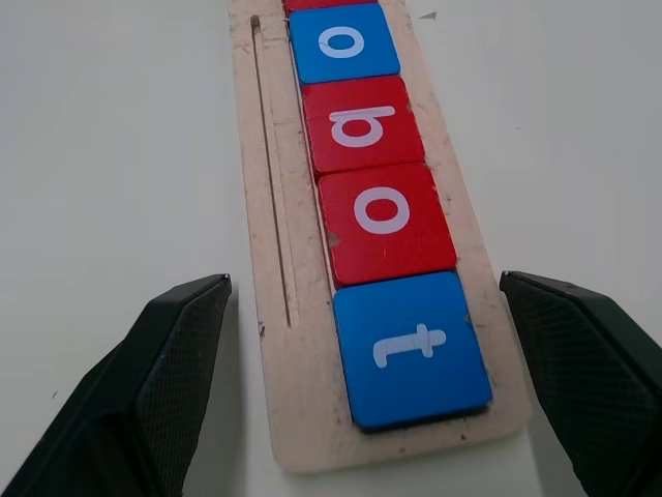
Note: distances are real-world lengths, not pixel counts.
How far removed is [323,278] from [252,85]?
0.215 feet

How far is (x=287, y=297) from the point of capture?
10.1 centimetres

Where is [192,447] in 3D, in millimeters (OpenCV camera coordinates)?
(-25, 37, 75)

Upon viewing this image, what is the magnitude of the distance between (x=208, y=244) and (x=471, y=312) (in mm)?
71

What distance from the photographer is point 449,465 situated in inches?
3.51

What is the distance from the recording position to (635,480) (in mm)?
60

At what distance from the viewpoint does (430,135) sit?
0.116 meters

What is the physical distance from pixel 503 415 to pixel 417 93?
9.0 centimetres

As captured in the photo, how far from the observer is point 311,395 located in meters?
0.091

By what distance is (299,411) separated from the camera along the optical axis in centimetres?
9.0

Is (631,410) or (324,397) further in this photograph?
(324,397)

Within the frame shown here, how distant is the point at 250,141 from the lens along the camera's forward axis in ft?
0.387

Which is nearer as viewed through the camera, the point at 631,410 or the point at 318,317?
the point at 631,410

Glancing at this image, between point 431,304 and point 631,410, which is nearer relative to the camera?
point 631,410

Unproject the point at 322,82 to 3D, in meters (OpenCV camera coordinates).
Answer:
(-0.001, -0.048, 0.118)

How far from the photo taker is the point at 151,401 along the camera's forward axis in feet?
0.198

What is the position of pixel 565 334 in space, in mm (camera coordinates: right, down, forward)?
(45, 16, 75)

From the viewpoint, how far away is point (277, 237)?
0.107 m

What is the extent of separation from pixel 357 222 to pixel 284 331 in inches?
1.25

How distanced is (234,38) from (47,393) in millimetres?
116
